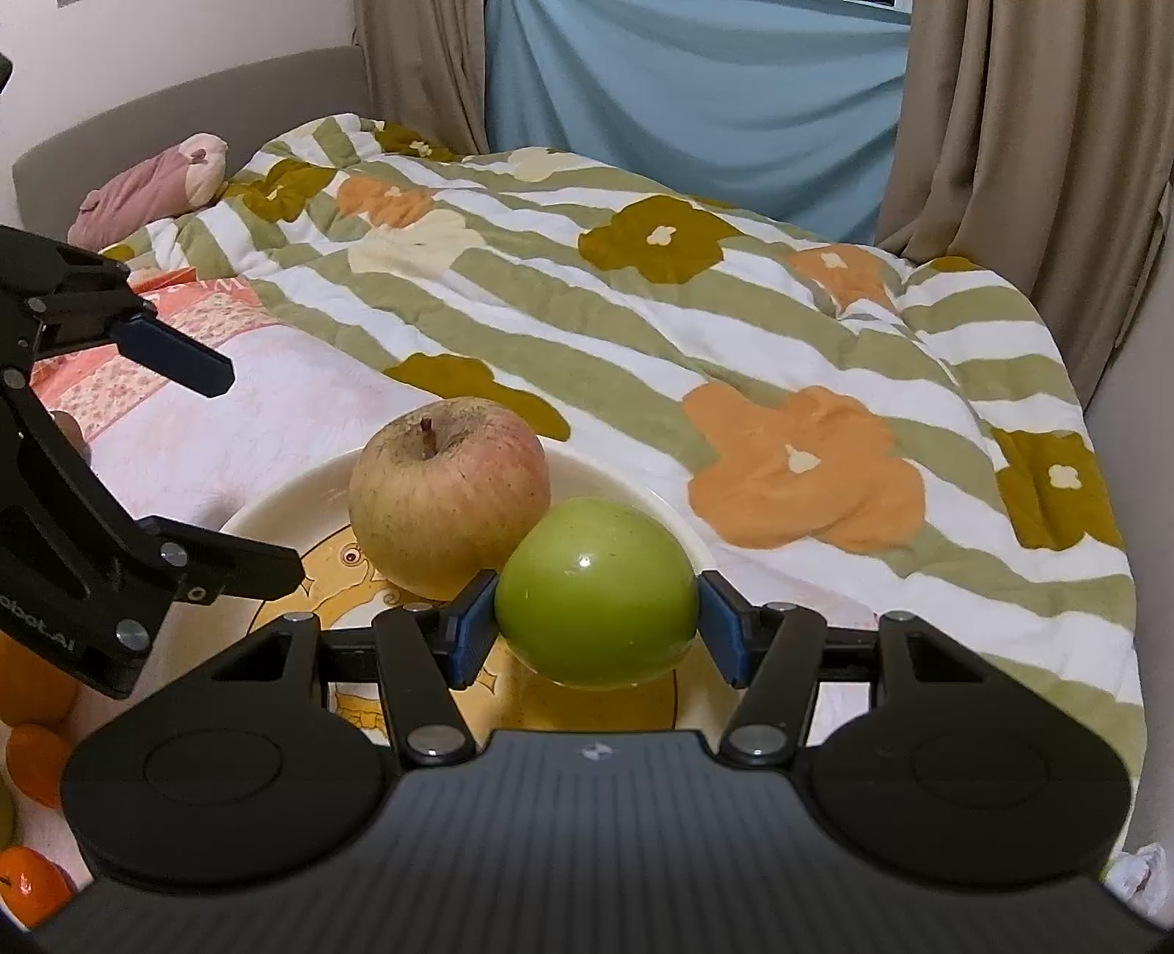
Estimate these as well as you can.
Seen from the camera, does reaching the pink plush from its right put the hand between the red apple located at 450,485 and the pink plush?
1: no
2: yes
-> 2
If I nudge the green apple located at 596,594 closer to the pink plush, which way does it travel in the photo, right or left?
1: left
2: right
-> 1
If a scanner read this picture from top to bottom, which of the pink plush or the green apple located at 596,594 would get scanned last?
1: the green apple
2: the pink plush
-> 1
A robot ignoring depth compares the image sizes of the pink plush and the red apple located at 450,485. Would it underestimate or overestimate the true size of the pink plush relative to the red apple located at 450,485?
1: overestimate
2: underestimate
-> 2
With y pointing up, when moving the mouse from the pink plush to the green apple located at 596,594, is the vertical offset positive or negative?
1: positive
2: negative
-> 2
